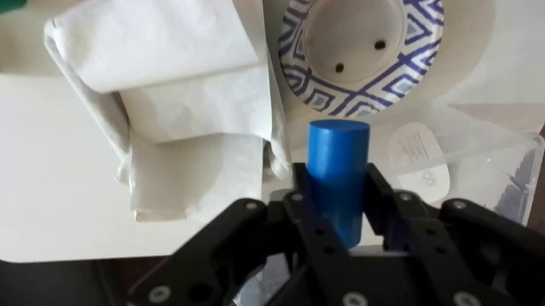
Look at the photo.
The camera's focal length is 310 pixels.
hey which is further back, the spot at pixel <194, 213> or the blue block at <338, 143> The spot at pixel <194, 213>
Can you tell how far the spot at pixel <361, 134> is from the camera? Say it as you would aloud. Fourteen centimetres
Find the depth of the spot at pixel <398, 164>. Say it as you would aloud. Forty-one centimetres
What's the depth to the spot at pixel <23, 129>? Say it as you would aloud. Thirty-five centimetres
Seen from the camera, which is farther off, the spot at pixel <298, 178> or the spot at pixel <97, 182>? The spot at pixel <97, 182>
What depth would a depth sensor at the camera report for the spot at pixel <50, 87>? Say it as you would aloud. Thirty-two centimetres
